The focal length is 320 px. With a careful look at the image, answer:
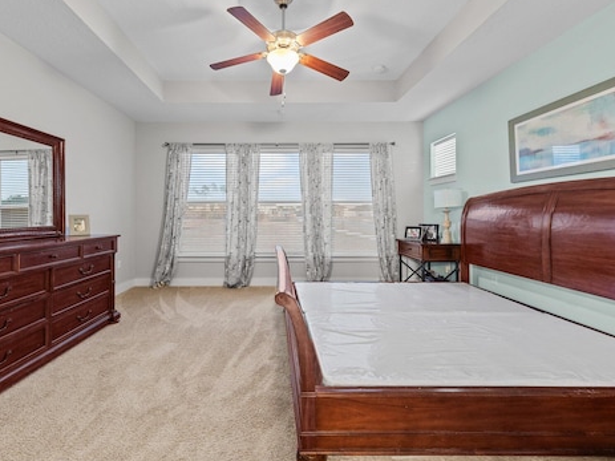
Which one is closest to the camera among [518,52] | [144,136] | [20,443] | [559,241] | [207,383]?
[20,443]

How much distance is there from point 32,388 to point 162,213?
3.28m

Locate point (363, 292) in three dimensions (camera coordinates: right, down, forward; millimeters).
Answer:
(487, 573, 3020)

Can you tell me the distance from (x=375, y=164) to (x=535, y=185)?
100.0 inches

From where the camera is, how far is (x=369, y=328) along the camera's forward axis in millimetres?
2069

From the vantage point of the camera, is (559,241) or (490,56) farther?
(490,56)

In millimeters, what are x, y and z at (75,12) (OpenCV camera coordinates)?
(-1734, -1619, 2154)

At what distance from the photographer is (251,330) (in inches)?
125

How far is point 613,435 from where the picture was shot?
5.17 ft

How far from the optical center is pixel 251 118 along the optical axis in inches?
188

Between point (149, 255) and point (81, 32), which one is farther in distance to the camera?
point (149, 255)

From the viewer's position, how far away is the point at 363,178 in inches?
207

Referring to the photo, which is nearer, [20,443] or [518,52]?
[20,443]

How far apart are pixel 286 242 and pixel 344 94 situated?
7.70ft

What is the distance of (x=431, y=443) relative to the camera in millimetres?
1501

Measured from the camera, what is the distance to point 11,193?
242 centimetres

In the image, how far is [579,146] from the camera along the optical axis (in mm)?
2640

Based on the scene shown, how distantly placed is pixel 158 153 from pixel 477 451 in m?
5.09

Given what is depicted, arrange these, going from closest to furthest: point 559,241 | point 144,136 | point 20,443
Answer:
point 20,443, point 559,241, point 144,136

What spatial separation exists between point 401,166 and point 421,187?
0.47 m

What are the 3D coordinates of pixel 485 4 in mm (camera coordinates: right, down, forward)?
(1341, -1737, 2569)

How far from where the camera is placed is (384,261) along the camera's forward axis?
5166mm

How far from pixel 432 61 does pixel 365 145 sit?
188 centimetres
